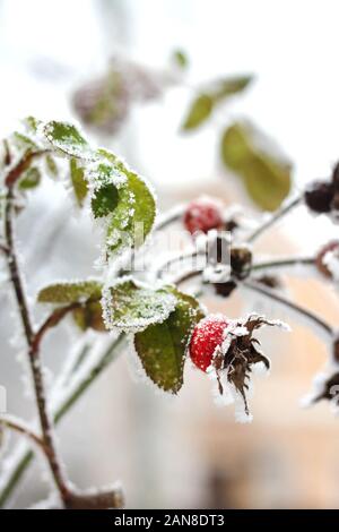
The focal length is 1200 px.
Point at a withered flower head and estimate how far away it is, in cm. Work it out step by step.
Location: (229, 352)
Edge pixels: (223, 315), (246, 420)
Size in pixels = √((246 - 223)² + (420 - 315)²) = 107 px
True size ≈ 2.9 cm
Depth = focal length × true size / size in pixels = 1200 × 2.9 / 107 = 32.5 cm
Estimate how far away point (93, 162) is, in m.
0.317
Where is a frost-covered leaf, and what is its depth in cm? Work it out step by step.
Location: (127, 206)
Edge pixels: (113, 154), (132, 247)
Size in pixels = √((132 - 113)² + (247 - 154)²) = 95 px
True size ≈ 2.5 cm
Depth = focal length × true size / size in pixels = 1200 × 2.5 / 95 = 31.6 cm
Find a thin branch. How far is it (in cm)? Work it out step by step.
Location: (289, 306)
Edge pixels: (244, 281), (333, 333)
Size in pixels = √((333 - 244)² + (333 - 281)²) = 103 px
True size ≈ 3.7 cm
Depth = focal length × true size / size in pixels = 1200 × 3.7 / 103 = 43.1 cm
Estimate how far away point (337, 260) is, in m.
0.430
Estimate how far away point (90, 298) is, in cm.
39.9
